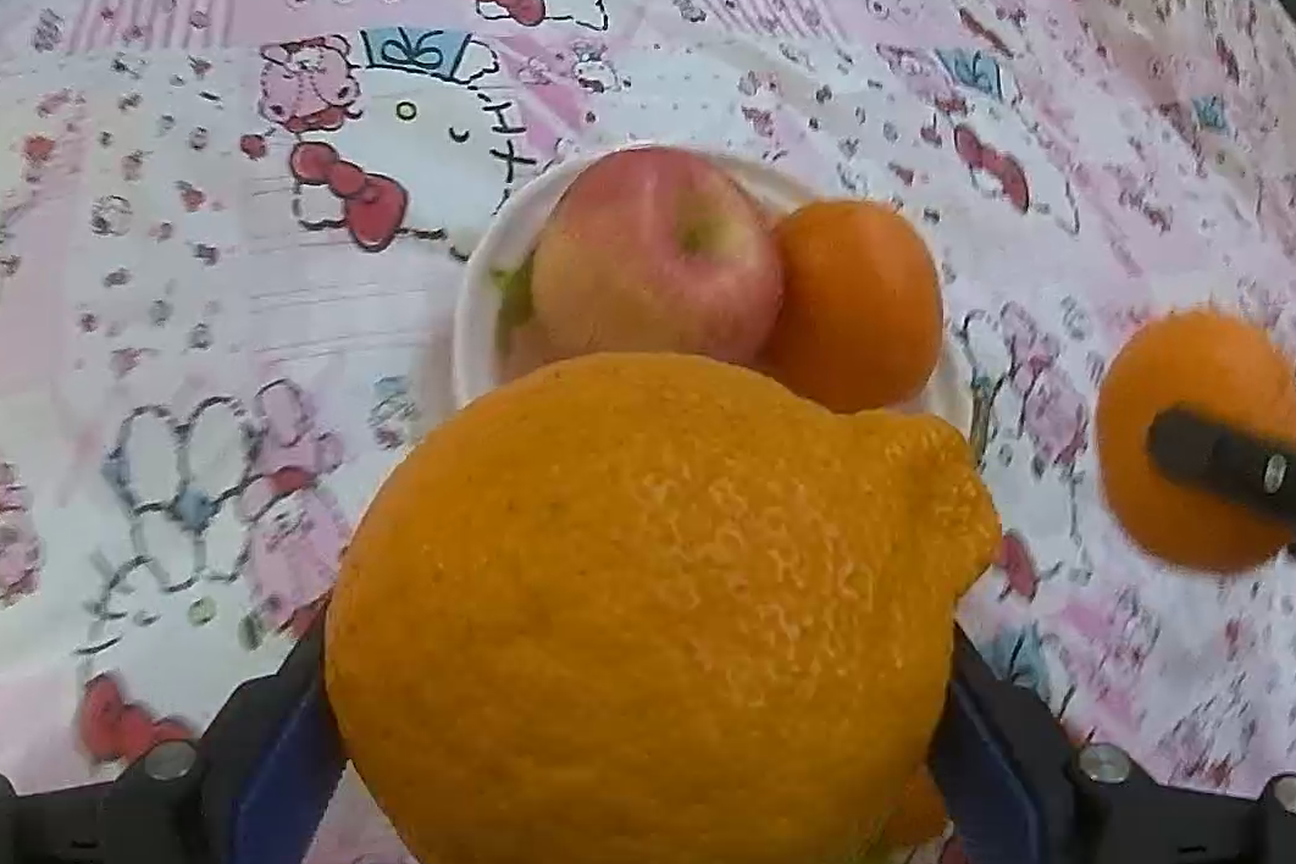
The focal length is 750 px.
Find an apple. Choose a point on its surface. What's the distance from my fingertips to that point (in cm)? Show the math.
Where the fingertips would meet: at (634, 603), depth ≈ 13.1 cm
Apple: at (654, 250), depth ≈ 21.8 cm
Ahead = object depth - fingertip depth = 21.8 - 13.1 = 8.7 cm
Right of the fingertips ≈ 0.6 cm
Down from the fingertips ≈ -8.1 cm
Straight-line distance = sqrt(ahead^2 + right^2 + down^2) = sqrt(8.7^2 + 0.6^2 + (-8.1)^2) = 11.9 cm
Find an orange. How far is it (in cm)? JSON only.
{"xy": [641, 619], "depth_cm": 7.5}
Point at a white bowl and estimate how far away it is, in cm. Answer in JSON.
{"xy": [505, 244], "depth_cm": 25.8}
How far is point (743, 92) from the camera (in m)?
0.357
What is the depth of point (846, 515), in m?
0.086
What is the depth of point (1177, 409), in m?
0.160
